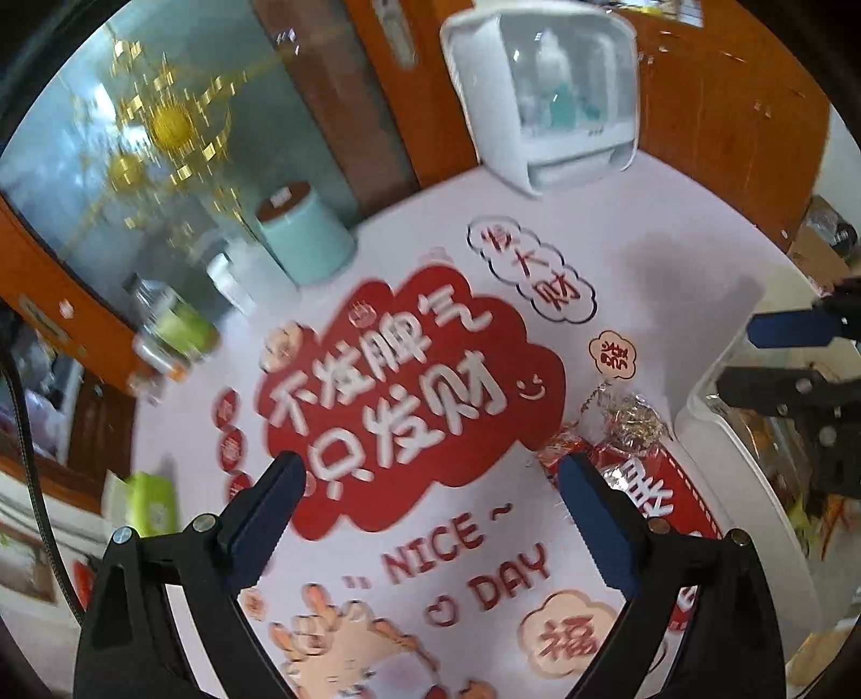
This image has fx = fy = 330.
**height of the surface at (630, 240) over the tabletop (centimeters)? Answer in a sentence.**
Measured up from the tabletop, the surface at (630, 240) is at 0.0 centimeters.

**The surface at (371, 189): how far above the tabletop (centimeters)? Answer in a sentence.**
Measured up from the tabletop, the surface at (371, 189) is at 2.3 centimeters.

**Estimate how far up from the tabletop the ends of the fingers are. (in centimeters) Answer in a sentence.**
To bring its tips level with the tabletop, the hand must descend 16.5 centimeters.

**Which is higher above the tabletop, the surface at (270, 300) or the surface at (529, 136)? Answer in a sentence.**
Of the surface at (270, 300) and the surface at (529, 136), the surface at (529, 136) is higher.

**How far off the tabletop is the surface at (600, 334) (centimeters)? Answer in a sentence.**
The surface at (600, 334) is 0.0 centimeters above the tabletop.

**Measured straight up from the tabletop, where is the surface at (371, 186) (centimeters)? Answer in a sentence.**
Measured up from the tabletop, the surface at (371, 186) is at 3.0 centimeters.

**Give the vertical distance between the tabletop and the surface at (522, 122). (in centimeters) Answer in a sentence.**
Measured up from the tabletop, the surface at (522, 122) is at 13.1 centimeters.

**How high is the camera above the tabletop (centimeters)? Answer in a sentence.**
The lens's height over the tabletop is 29.1 centimeters.

